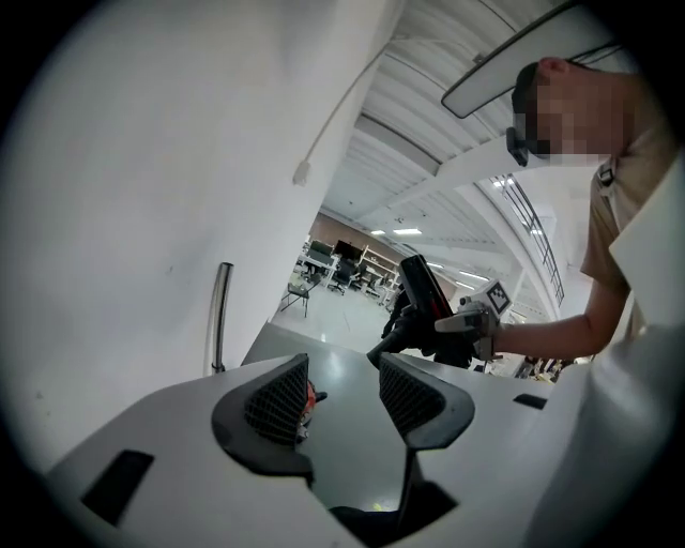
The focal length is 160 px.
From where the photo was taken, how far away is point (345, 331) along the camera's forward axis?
122.91 inches

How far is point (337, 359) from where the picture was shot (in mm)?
1707

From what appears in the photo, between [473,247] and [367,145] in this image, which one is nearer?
[367,145]

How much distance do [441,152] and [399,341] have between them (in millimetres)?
2164

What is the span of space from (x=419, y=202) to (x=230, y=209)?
3.341 meters

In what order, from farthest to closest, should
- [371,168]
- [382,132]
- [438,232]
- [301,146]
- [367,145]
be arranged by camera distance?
[438,232] > [371,168] > [367,145] > [382,132] > [301,146]

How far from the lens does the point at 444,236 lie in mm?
3787

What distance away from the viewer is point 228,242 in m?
0.358

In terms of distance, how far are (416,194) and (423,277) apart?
258.5cm

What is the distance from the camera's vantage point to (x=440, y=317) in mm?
267

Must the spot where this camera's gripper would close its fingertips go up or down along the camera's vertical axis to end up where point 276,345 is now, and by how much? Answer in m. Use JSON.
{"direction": "down", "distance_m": 0.664}

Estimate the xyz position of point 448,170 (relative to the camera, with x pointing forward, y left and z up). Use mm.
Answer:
(1461, -1207, 1186)

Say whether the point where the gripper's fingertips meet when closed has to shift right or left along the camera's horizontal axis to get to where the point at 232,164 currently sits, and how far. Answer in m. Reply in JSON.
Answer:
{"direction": "left", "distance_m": 0.216}

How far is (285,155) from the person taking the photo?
1.412 feet

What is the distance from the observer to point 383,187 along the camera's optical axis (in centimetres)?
300.9

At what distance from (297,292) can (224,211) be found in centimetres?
251.9

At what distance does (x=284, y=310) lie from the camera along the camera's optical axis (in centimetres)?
276.0

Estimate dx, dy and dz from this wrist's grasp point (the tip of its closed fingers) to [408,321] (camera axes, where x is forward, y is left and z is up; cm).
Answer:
(17.5, -11.4, -3.5)

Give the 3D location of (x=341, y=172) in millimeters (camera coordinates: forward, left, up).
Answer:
(3113, 19, 2173)

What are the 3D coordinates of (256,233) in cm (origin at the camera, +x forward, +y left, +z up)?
(51.7, 30.2, 14.3)

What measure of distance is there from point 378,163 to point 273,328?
2.827 meters

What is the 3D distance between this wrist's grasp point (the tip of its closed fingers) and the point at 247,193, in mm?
424

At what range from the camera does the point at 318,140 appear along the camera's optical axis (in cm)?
62.0

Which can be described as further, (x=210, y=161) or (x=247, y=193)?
(x=247, y=193)

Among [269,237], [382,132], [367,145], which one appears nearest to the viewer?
[269,237]

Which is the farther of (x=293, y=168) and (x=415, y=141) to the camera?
(x=415, y=141)

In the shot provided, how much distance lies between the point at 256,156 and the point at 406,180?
2.785 m
